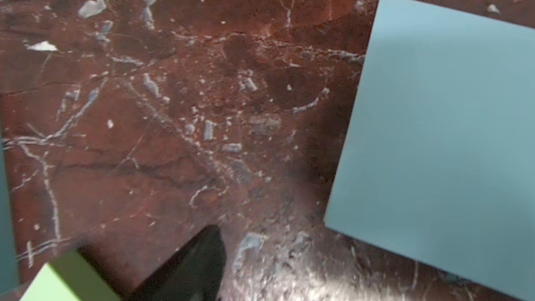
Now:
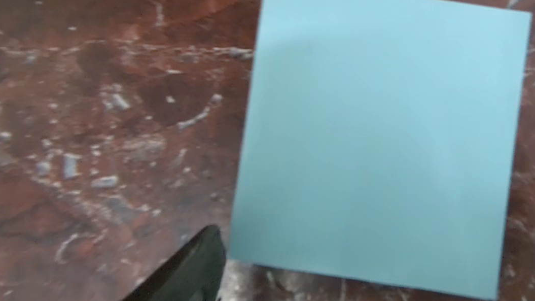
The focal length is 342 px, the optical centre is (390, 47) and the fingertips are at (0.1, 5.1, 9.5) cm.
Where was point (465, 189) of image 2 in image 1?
out of view
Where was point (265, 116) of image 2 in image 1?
[368, 110]
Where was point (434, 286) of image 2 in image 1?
[499, 287]
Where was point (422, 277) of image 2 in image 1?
[488, 276]
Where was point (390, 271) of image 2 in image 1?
[459, 264]
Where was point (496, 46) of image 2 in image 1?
out of view
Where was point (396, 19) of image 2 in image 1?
[485, 39]
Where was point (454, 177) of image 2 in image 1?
[527, 189]
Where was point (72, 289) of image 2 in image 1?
[198, 230]
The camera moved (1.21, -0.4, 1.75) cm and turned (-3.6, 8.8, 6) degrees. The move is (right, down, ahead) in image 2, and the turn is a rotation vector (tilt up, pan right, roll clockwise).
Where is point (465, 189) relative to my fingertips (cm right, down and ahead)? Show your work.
Match in image 1: out of view, so can't triangulate
Depth ≈ 9.8 cm
Right of the camera ≈ 2.2 cm
Down from the camera ≈ 3.8 cm
Offset = (right, down, depth) − fingertips = (2.2, 3.8, 9.8) − (0.1, 5.1, 9.5) = (2.1, -1.3, 0.3) cm
Between the fingers? maybe
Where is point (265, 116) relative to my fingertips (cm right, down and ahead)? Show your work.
Match in image 1: (368, 110)
Lens distortion: small
Corrected for the turn = (368, 110) rotated by (3.6, -8.8, -6) degrees = (321, 94)
Parallax in x = 321 − 265 = 56 px
Pixels from centre = 321 − 390 = -69 px
Depth = (focal length × move right − pixels from centre × move ahead) ÷ parallax = (342 × 1.21 − (-69) × 1.75) ÷ 56 = (413.82 − (-120.75)) ÷ 56 = 534.57 ÷ 56 = 9.5 cm
Right of the camera = (x − centre x) × depth ÷ focal length = (265 − 390) × 9.5 ÷ 342 = -3.5 cm
Down from the camera = (y − centre y) × depth ÷ focal length = (116 − 47) × 9.5 ÷ 342 = 1.9 cm
Offset = (right, down, depth) − fingertips = (-3.5, 1.9, 9.5) − (0.1, 5.1, 9.5) = (-3.6, -3.2, 0.0) cm
Between the fingers? no
